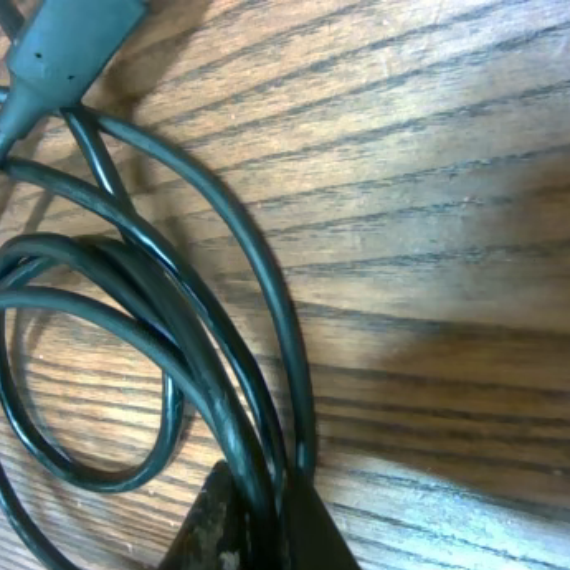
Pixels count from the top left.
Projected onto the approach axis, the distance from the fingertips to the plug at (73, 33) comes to 3 centimeters.
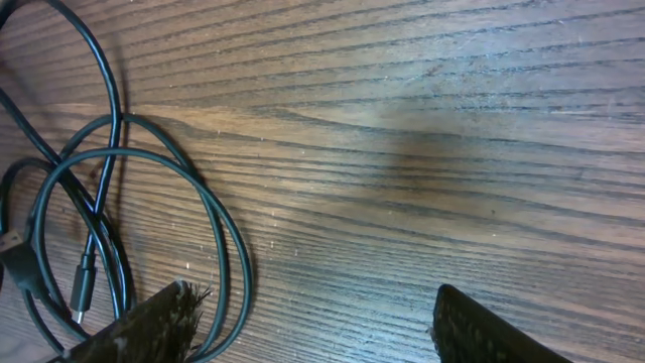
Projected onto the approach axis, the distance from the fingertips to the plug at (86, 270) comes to 8 centimeters.
